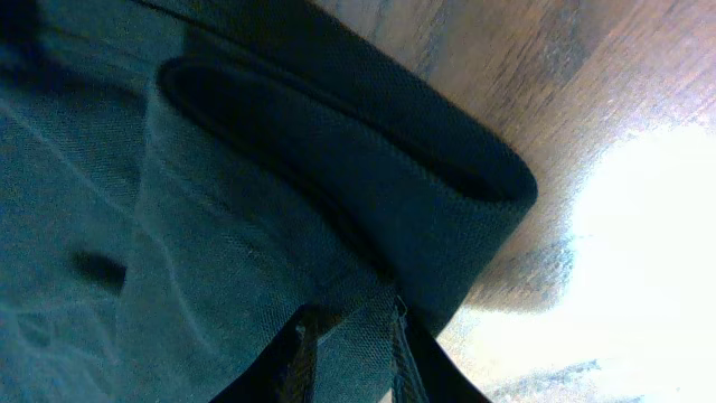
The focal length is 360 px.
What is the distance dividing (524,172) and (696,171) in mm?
29

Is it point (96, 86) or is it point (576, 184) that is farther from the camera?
point (96, 86)

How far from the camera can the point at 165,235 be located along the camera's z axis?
0.126m

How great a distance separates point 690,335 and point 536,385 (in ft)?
0.123

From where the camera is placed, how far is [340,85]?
0.283 ft

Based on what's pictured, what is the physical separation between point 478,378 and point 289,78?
99 millimetres

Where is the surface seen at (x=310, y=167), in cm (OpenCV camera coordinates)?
(-1.2, -0.9, 9.8)

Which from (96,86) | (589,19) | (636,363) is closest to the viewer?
(589,19)

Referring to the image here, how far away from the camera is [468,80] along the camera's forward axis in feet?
0.249

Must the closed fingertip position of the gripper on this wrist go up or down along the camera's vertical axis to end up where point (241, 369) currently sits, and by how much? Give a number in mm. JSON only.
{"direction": "down", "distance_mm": 26}

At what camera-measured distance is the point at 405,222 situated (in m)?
0.091

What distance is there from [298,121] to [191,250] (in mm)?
63

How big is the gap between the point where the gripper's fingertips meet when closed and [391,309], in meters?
0.012

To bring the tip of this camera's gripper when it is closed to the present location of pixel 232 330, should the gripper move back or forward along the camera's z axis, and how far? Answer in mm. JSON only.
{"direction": "forward", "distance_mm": 32}

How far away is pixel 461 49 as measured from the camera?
0.074 meters

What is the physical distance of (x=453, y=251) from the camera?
0.290 feet

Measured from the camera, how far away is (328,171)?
0.096 m

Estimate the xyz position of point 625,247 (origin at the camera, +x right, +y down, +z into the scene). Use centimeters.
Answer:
(5.8, 1.0, 7.7)

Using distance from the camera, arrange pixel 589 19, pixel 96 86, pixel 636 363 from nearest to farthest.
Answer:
pixel 589 19, pixel 636 363, pixel 96 86

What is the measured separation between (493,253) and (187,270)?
0.101 metres

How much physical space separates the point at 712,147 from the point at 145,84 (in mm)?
138

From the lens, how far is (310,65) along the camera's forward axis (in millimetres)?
87

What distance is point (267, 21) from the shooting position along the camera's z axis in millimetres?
87

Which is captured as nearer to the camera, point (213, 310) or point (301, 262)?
point (301, 262)

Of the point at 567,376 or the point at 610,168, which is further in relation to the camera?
the point at 567,376

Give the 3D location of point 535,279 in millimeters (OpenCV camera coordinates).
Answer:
(44, 19, 88)

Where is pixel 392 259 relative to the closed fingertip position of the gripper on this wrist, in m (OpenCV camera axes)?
(0.010, -0.019, 0.002)
